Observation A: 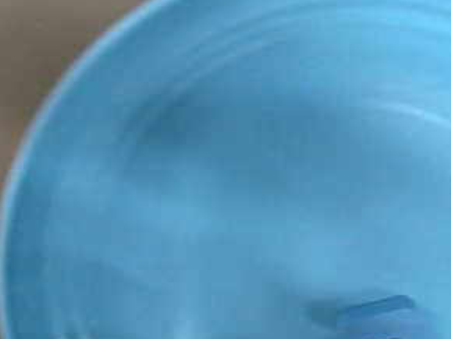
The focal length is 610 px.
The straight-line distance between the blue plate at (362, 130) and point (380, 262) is 4 centimetres.
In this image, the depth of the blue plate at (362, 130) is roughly 16 centimetres.
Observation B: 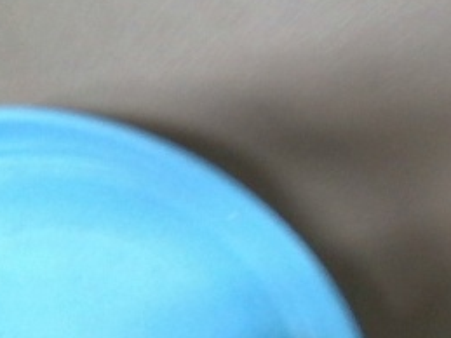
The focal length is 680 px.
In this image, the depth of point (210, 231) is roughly 19 centimetres.
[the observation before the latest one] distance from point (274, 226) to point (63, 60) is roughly 8 centimetres
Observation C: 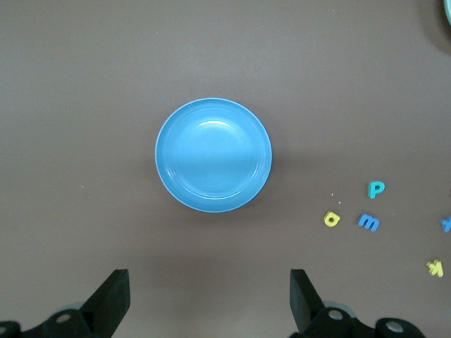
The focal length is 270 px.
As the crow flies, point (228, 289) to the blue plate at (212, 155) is 27 centimetres.
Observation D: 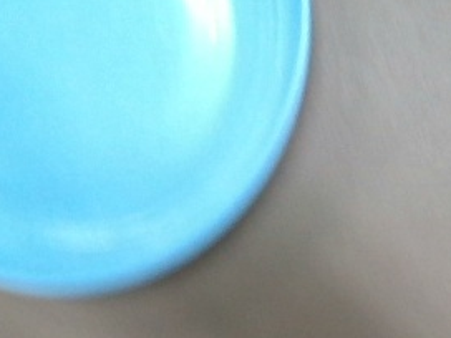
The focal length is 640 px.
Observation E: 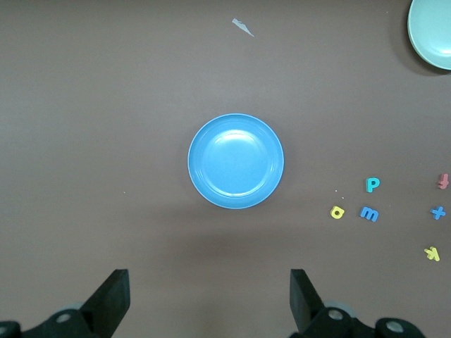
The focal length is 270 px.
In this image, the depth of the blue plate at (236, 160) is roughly 58 centimetres.
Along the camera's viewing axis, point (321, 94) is 57 centimetres out.
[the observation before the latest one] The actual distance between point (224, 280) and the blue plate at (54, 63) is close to 11 centimetres.
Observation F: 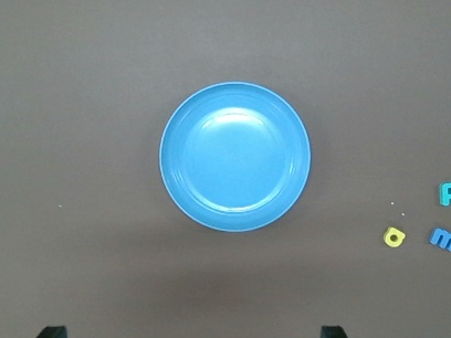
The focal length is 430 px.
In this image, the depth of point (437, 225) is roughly 60 centimetres.
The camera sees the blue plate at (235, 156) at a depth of 58 centimetres.
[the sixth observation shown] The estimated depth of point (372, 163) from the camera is 59 centimetres.
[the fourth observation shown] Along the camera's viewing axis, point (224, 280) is 26 centimetres out.
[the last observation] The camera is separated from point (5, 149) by 59 centimetres.
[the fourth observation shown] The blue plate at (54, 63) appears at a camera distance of 27 centimetres.
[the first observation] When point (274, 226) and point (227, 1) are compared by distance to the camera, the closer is point (227, 1).
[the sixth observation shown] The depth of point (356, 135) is 58 centimetres.
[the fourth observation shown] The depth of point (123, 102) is 26 centimetres.
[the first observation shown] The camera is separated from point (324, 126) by 16 centimetres.
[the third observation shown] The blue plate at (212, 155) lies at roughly 48 centimetres from the camera.
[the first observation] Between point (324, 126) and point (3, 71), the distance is 9 centimetres.
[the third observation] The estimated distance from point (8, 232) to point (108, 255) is 19 centimetres.
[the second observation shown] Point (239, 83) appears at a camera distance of 19 centimetres.
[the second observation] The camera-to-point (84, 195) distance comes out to 20 centimetres.
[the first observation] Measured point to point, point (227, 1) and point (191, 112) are 3 centimetres apart.
